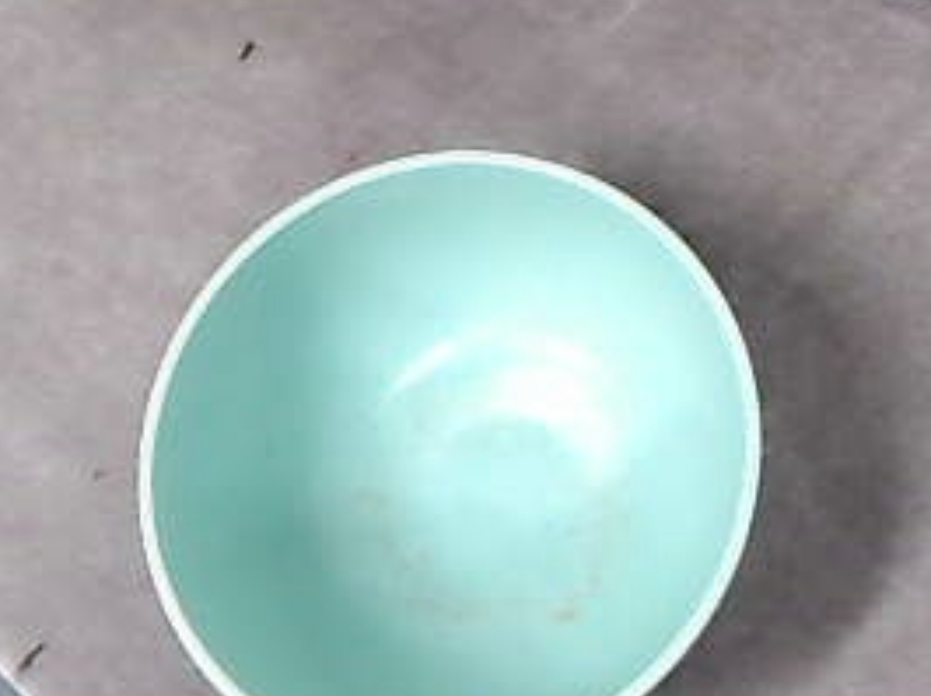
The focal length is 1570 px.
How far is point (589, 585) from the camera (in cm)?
33.0
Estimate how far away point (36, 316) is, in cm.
39.7
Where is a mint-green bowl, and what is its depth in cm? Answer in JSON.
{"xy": [449, 421], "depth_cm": 35.2}
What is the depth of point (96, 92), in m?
0.409
